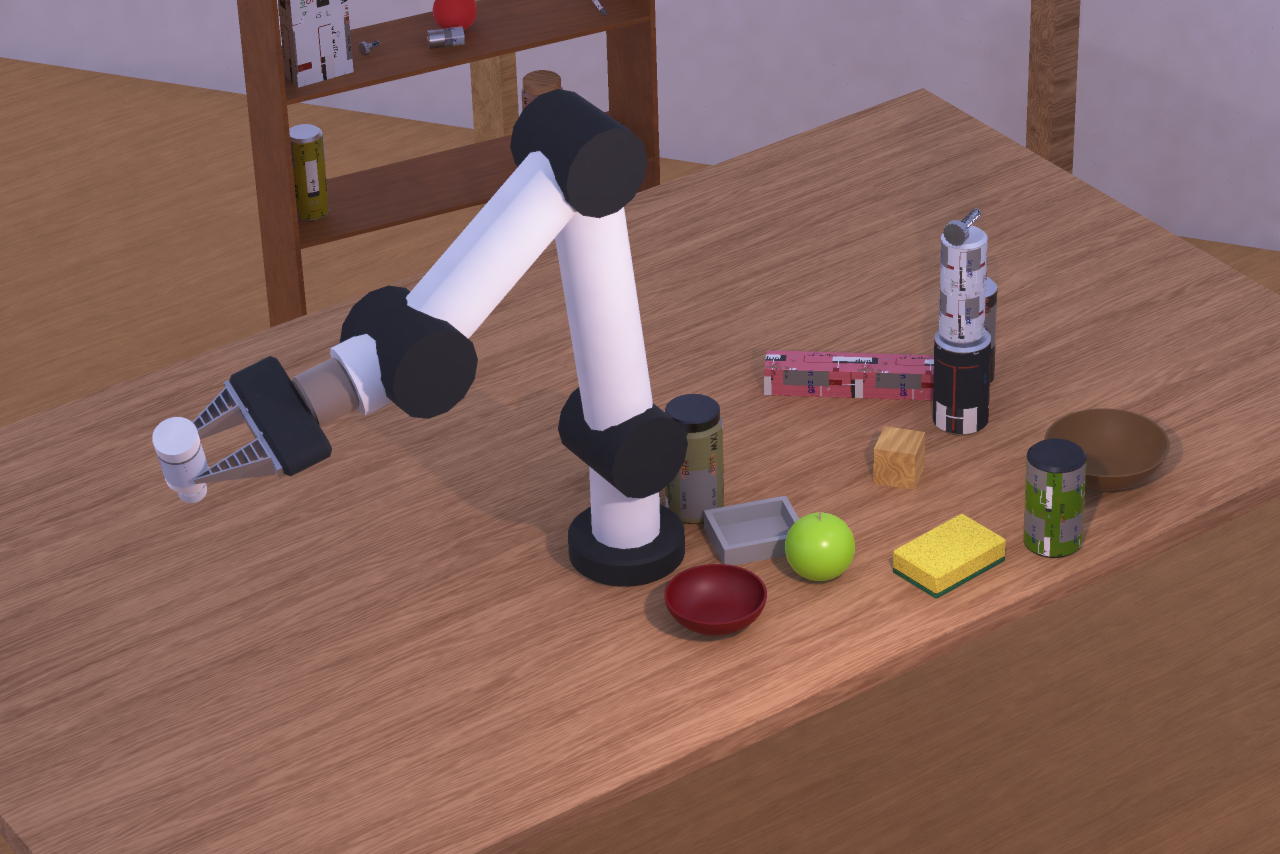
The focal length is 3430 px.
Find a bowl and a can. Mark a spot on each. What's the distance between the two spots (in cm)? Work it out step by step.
Bowl: pixel (1114, 446), depth ≈ 400.0 cm
Can: pixel (961, 385), depth ≈ 400.3 cm
Difference in the image plane ≈ 19.2 cm
Depth difference = 400.3 - 400.0 = 0.3 cm
Total distance = √(difference in the image plane² + depth difference²) = √(19.2² + 0.3²) = 19.2 cm
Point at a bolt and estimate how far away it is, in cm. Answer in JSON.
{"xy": [960, 229], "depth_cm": 389.5}
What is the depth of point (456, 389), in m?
3.489
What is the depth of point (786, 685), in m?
3.653
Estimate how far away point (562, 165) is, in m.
3.496
